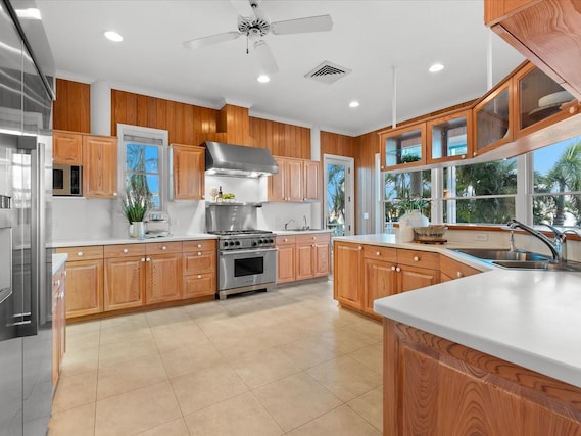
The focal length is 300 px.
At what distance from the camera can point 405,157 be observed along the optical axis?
349 centimetres

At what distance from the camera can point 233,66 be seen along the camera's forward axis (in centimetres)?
356

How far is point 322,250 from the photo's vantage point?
526 cm

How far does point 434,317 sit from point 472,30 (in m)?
3.19

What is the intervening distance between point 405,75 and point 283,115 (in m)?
2.28

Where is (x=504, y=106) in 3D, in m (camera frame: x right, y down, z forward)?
(1.53, -0.79, 2.14)

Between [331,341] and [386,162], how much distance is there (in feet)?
7.23

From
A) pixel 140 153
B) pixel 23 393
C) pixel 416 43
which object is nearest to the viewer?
pixel 23 393

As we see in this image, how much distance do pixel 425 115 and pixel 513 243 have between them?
3.52 meters

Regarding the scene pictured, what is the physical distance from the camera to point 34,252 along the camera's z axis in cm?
111

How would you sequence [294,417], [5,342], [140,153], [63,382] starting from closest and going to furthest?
[5,342], [294,417], [63,382], [140,153]

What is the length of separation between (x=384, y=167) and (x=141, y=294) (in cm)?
338

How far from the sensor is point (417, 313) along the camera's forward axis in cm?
92

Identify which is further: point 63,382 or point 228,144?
point 228,144

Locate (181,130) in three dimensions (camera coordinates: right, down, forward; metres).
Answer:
(-1.64, -1.32, 4.44)

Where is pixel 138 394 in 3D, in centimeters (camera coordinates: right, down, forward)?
(-103, 120, 200)

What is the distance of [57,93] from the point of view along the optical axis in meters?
3.62

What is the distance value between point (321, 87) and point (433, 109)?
2.10 m

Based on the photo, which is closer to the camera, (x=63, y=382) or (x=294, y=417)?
(x=294, y=417)

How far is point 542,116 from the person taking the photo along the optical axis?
1.67m

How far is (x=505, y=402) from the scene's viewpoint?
28.9 inches

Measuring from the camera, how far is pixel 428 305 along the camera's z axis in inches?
39.1

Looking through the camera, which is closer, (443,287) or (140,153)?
(443,287)
